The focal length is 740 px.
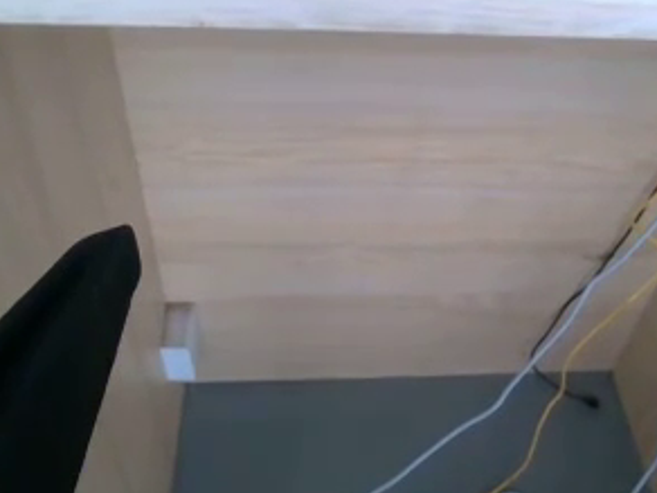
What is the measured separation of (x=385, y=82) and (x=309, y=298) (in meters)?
0.391

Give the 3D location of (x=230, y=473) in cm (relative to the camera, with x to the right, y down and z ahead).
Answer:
(-15.3, 35.9, 117.3)

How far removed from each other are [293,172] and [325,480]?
51.1cm

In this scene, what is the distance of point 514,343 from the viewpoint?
49.02 inches

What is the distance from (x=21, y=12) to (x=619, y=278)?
105.3 cm

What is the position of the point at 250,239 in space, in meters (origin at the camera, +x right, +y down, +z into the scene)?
(-0.106, -0.007, 1.040)

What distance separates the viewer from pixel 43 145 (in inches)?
22.88

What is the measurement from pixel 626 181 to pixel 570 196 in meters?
0.076

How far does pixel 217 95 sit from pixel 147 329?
0.336 metres

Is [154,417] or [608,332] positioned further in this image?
[608,332]

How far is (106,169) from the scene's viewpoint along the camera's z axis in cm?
77.8

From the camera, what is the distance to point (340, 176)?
3.167 ft

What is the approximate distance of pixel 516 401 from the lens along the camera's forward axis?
49.40 inches

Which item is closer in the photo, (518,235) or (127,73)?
(127,73)

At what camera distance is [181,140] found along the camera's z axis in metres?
0.912

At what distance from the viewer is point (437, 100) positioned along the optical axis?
34.95 inches

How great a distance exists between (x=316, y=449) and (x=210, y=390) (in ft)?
0.686

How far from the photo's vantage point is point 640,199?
1014 millimetres

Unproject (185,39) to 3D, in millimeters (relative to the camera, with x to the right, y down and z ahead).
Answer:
(-152, -221, 825)

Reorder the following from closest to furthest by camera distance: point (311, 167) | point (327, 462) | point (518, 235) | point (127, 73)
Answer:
point (127, 73)
point (311, 167)
point (518, 235)
point (327, 462)

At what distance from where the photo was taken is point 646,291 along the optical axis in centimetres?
114.2

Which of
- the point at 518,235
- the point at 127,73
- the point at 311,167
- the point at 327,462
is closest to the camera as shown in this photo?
the point at 127,73
